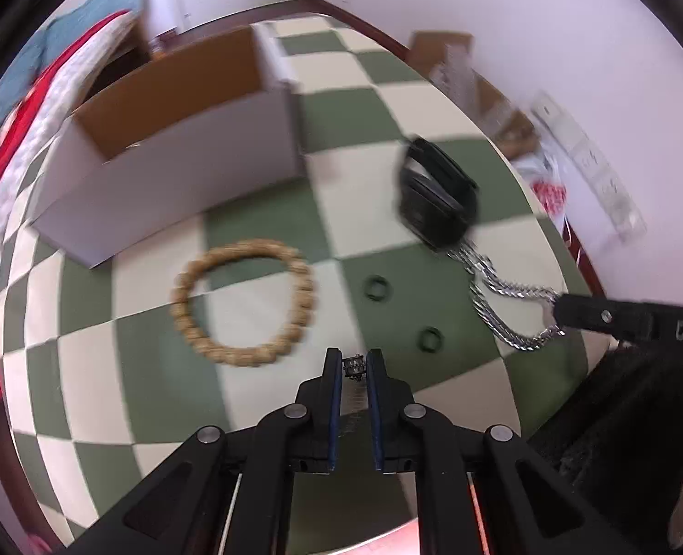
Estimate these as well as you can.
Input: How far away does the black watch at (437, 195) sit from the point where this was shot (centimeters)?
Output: 12.8 centimeters
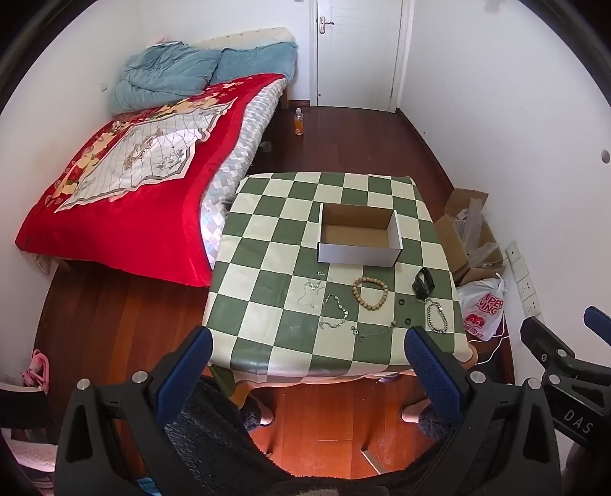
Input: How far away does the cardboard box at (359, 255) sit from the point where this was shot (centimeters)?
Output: 48.1 centimeters
